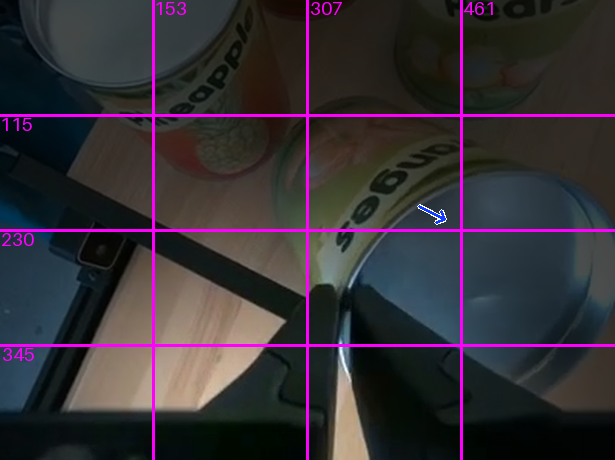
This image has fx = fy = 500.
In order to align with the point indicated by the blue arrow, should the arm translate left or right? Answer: right
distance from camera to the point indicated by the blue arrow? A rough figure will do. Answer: 12cm
